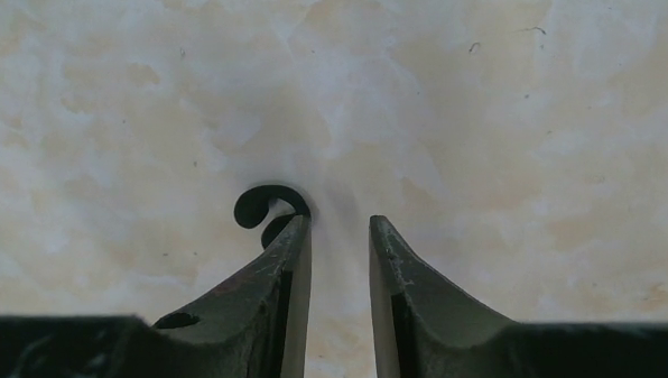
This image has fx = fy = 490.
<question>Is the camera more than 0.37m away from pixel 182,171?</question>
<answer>No</answer>
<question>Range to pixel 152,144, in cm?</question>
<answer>16.8cm from the camera.</answer>
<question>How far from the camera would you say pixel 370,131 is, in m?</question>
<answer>I'd estimate 0.154m.</answer>
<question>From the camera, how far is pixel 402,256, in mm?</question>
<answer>Its depth is about 109mm.</answer>
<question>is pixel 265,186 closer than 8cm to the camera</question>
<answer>No</answer>
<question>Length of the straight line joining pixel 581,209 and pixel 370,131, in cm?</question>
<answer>Close to 7.6cm.</answer>
